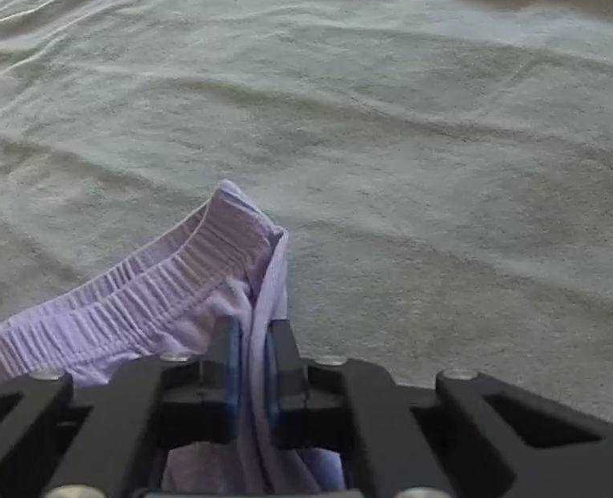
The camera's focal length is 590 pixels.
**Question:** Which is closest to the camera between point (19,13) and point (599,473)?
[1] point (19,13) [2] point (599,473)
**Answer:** [2] point (599,473)

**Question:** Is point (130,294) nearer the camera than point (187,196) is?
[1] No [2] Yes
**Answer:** [2] Yes

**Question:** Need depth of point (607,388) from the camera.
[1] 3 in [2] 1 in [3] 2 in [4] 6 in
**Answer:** [4] 6 in

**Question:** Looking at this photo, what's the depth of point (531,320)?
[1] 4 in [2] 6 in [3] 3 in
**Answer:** [2] 6 in

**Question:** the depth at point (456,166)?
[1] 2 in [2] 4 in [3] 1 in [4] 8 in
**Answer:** [4] 8 in

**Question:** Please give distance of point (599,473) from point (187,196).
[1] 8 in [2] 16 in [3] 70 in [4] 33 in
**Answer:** [1] 8 in

